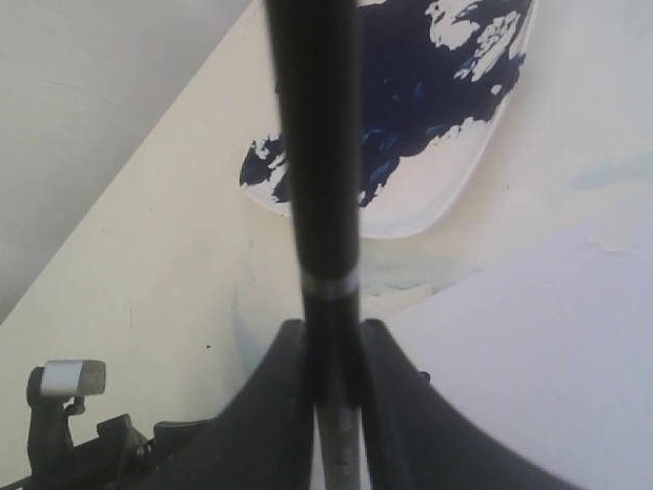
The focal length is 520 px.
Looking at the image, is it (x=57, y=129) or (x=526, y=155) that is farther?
(x=57, y=129)

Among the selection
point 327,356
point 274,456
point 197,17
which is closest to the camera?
point 274,456

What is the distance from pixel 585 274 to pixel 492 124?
9.4 cm

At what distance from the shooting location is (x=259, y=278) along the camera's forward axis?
43.8cm

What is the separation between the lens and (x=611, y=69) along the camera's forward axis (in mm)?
266

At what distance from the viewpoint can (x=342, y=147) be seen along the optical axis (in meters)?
0.067

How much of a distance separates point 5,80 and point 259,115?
0.406 metres

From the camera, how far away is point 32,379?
0.330m

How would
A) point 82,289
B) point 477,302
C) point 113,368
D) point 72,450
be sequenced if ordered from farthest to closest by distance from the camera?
1. point 82,289
2. point 113,368
3. point 72,450
4. point 477,302

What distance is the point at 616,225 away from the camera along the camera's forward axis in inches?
9.60

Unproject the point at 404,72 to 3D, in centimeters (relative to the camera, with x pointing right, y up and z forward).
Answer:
(5.6, 12.5, 36.9)

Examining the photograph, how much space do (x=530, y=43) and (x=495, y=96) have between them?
0.040 meters

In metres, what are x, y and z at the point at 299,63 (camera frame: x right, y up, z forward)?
(-0.003, 0.021, 0.060)

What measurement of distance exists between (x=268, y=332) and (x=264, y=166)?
14.3cm

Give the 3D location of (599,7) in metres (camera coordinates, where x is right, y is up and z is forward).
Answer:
(0.149, 0.129, 0.280)

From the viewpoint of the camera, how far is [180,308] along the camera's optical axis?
0.520 meters

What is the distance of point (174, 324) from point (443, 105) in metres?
0.339

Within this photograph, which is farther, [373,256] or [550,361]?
[373,256]

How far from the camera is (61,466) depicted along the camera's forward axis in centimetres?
32.6

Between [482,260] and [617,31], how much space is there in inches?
5.45

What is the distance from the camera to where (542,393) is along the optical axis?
24.8 centimetres

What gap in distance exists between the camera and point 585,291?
24.6cm

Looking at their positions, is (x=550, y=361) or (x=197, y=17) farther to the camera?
(x=197, y=17)
